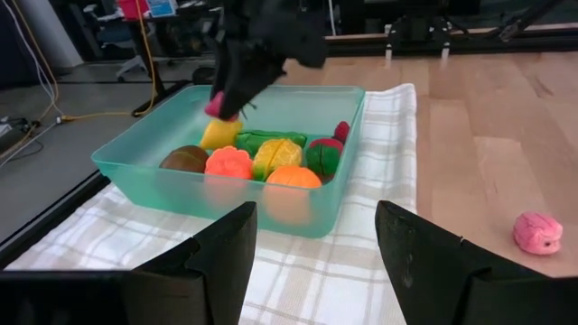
Question: how much to nudge the hand left or right for the tupperware @ (172, 181)
(Unit: centimeters) Return JSON. Positive means left.
Answer: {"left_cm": 12.0}

Question: Looking at this photo, what's the depth of the tupperware @ (172, 181), in centimeters? Return JSON.
Answer: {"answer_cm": 26.6}

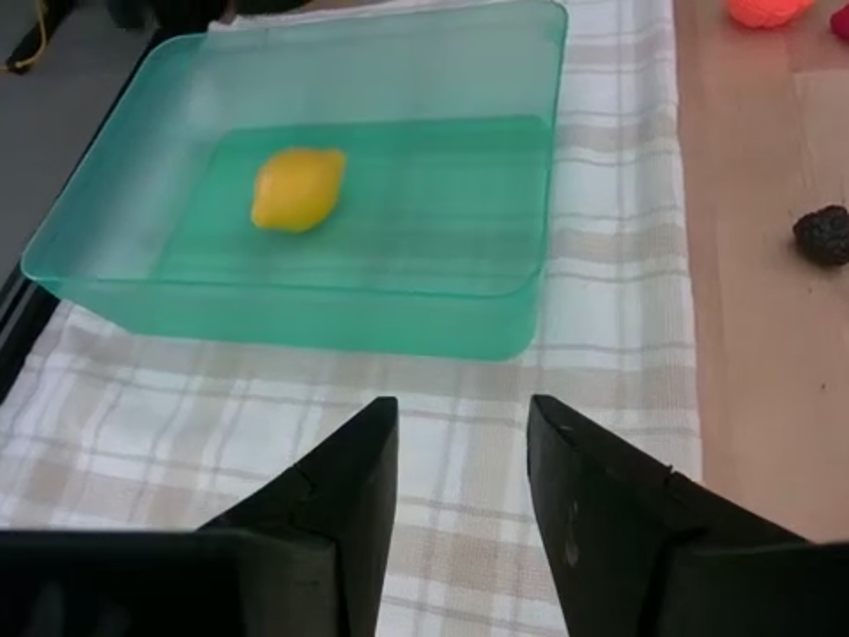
Question: how much to nudge the hand left or right for the tupperware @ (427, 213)
(Unit: centimeters) Return JSON. Positive means left.
Answer: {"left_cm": 0.4}

Question: Looking at this photo, what's the depth of the tupperware, in centimeters? Return JSON.
Answer: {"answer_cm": 32.5}

